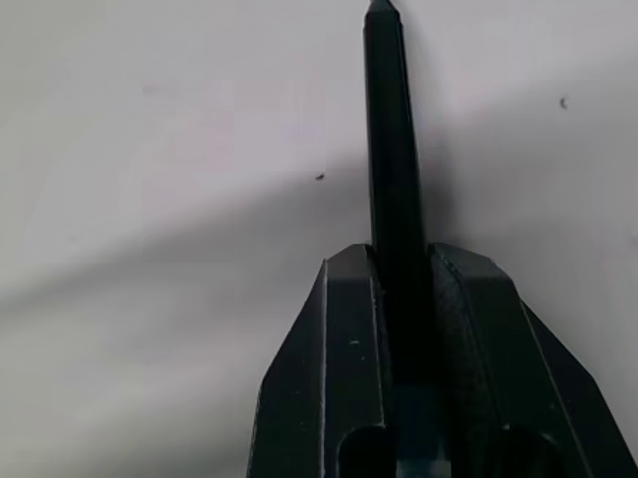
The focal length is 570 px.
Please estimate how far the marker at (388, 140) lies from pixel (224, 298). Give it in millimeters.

44 millimeters

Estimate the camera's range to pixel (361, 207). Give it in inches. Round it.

4 inches

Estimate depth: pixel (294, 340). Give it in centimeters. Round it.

7 centimeters

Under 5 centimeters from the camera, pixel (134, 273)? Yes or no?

No

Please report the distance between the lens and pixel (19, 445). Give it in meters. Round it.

0.10 meters

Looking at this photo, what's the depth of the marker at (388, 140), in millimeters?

111 millimeters

